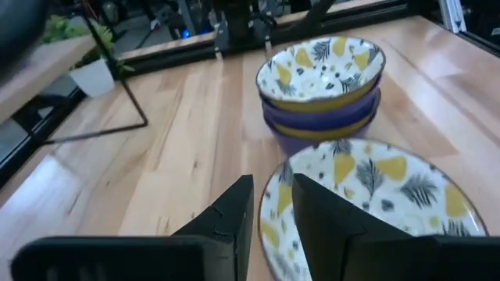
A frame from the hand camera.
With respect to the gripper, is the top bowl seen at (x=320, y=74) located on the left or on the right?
Right.
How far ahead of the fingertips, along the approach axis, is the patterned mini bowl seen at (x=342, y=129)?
Roughly 0.120 m.
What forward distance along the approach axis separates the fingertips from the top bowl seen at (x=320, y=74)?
Roughly 0.207 m.
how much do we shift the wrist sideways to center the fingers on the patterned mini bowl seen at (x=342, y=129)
Right: 0.071 m.
